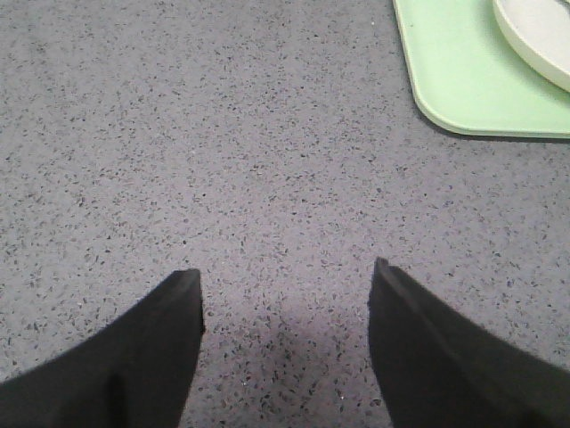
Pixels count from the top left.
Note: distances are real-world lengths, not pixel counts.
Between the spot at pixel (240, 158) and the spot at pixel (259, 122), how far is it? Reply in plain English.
That's roughly 3.2 centimeters.
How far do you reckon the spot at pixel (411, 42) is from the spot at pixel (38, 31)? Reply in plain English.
Best guess: 27.6 centimeters.
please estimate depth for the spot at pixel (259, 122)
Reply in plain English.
About 29.3 centimeters from the camera.
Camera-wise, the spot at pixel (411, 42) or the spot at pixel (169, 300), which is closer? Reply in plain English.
The spot at pixel (169, 300) is the nearer one.
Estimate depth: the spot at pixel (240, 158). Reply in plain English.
Looks like 27.7 centimeters.
